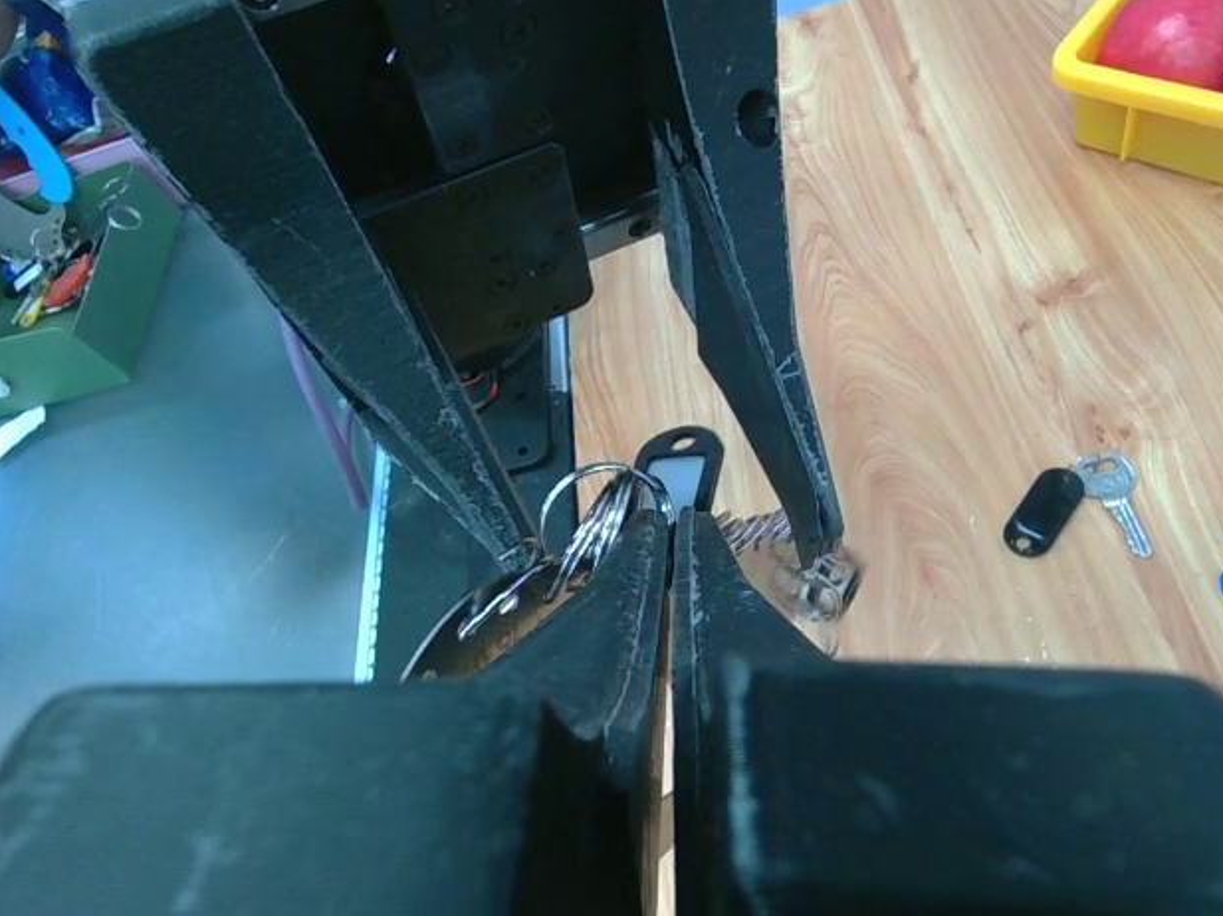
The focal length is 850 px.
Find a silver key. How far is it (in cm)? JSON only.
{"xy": [1109, 474], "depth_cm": 39.6}
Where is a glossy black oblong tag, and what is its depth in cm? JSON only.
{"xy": [1045, 510], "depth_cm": 39.3}
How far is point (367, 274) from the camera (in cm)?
13.2
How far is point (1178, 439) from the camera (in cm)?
39.6
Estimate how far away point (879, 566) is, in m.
0.41
